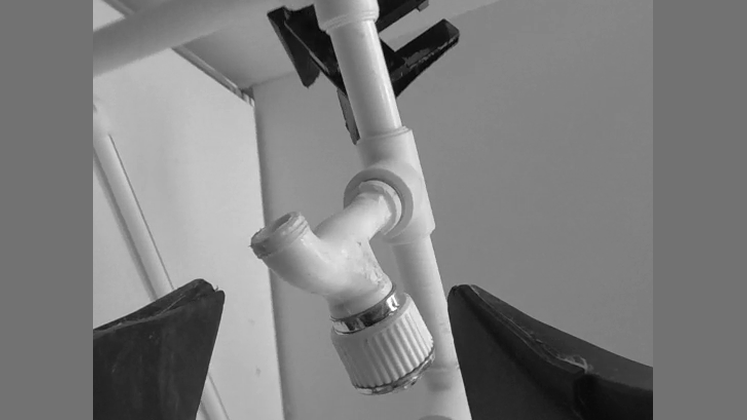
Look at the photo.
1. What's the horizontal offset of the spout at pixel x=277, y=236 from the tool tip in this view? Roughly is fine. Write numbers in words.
Two centimetres to the left.
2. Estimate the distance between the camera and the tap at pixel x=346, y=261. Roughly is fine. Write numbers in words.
Sixteen centimetres.
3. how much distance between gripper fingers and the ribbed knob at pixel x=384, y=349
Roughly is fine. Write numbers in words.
Four centimetres.
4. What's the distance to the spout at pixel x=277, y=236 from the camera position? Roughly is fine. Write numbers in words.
Fourteen centimetres.
